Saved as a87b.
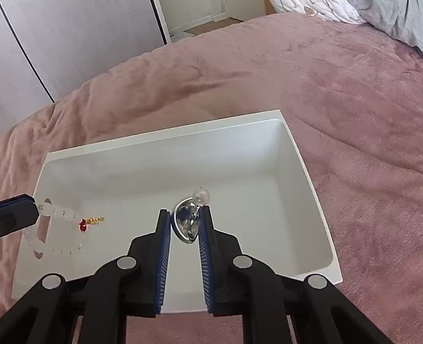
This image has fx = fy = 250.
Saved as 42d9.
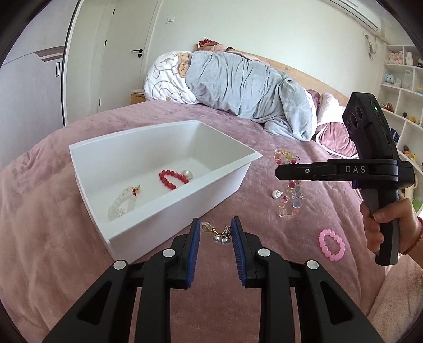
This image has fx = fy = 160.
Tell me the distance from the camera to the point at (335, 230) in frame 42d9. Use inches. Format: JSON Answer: {"estimate_in": 10.5}
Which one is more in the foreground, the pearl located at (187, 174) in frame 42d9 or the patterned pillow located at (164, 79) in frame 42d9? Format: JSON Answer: {"estimate": "pearl"}
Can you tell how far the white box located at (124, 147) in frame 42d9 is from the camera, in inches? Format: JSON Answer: {"estimate_in": 9.7}
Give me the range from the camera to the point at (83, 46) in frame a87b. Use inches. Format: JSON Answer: {"estimate_in": 50.0}
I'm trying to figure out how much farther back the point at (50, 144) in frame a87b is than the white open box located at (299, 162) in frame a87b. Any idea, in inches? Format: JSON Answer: {"estimate_in": 7.4}
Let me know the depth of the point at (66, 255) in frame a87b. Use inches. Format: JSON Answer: {"estimate_in": 10.4}
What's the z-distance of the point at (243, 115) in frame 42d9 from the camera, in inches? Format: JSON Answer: {"estimate_in": 36.4}
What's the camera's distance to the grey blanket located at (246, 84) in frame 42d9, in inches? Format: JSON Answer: {"estimate_in": 32.4}
